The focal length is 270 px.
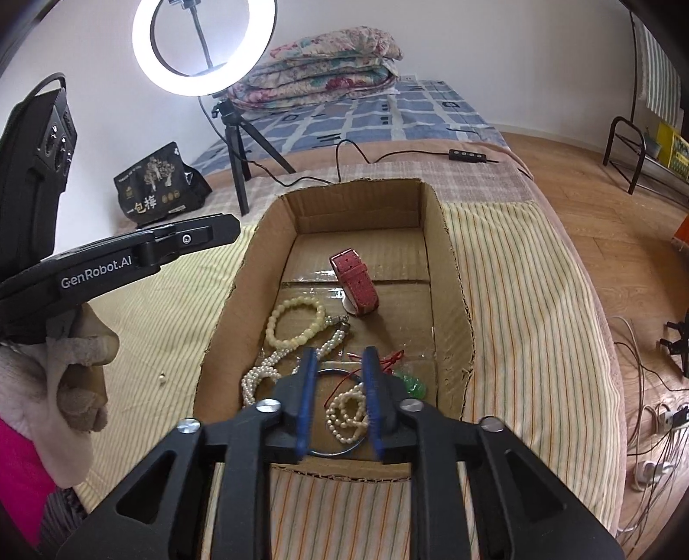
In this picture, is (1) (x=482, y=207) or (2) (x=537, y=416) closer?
(2) (x=537, y=416)

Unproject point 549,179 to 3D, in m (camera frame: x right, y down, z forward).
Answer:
(0.914, -0.453, 0.869)

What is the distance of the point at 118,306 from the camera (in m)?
0.33

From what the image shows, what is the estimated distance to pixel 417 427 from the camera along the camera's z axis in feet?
0.22

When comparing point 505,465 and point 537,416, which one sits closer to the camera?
point 505,465

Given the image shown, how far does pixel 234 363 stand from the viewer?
19.3cm

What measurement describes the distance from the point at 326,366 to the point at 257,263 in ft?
0.38

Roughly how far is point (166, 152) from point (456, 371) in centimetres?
56.6

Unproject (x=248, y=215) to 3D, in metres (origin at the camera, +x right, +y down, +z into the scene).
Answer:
(-0.151, -0.103, 0.396)

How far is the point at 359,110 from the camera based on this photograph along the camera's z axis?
0.76m

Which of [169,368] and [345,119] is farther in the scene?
[345,119]

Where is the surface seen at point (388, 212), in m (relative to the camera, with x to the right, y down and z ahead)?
(0.049, -0.075, 0.286)

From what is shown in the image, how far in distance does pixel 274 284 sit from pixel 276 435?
0.21m

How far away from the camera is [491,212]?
0.29 meters

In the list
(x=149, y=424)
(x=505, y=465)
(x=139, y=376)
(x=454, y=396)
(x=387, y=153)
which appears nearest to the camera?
(x=505, y=465)

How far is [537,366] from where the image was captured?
170mm

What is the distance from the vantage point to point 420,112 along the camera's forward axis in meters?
0.67

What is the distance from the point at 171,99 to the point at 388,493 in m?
1.14

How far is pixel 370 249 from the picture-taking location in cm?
28.4

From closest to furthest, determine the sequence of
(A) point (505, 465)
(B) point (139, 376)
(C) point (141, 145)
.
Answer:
(A) point (505, 465) < (B) point (139, 376) < (C) point (141, 145)

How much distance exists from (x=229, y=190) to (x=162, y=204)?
15.5 cm

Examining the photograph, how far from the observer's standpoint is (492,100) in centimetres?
110.8

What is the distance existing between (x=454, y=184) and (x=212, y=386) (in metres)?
0.39
